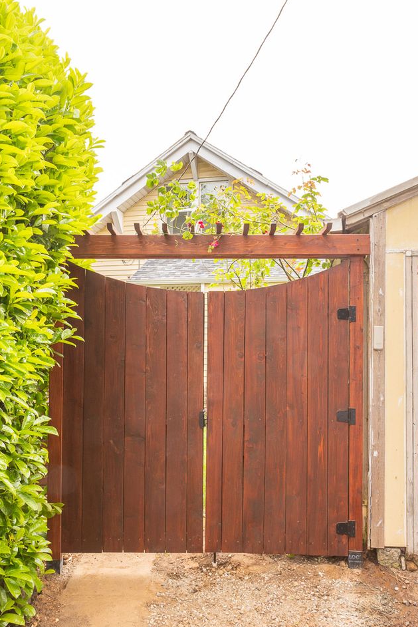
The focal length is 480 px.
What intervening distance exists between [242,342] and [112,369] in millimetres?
892

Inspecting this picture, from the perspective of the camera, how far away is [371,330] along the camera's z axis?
126 inches

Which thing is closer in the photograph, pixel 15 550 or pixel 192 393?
pixel 15 550

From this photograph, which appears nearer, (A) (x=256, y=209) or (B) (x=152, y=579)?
(B) (x=152, y=579)

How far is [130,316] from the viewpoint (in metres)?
3.21

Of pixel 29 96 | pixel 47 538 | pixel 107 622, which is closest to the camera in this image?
pixel 29 96

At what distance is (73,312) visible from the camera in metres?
2.78

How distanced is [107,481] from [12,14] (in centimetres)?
260

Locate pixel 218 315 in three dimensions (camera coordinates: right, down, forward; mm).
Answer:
(62, 14, 3223)

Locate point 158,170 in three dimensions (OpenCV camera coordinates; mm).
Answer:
(-396, -1115, 3769)

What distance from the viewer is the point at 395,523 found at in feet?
10.1

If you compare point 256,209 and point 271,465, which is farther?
point 256,209

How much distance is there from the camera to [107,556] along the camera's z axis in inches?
135

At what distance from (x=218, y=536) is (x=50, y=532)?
109 cm

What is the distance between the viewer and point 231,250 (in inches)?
124

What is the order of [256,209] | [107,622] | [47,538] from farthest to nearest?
[256,209] > [47,538] > [107,622]

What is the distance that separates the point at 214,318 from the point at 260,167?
6514mm

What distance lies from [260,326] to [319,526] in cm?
138

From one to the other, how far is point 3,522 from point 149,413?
3.89 feet

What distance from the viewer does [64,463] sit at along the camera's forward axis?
122 inches

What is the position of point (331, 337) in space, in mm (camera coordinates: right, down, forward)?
(819, 161, 3200)

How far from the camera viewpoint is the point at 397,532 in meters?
3.08

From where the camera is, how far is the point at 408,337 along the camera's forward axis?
319 cm
